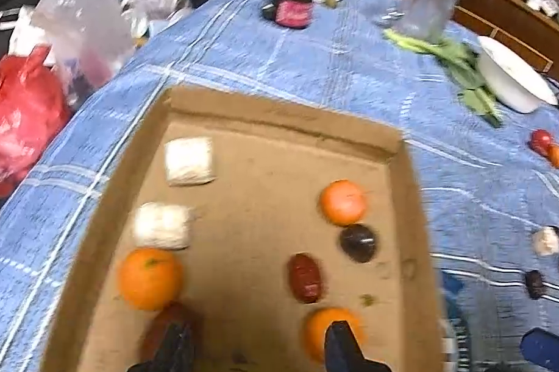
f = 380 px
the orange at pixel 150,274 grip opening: 1.4 inches.
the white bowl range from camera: 15.3 inches.
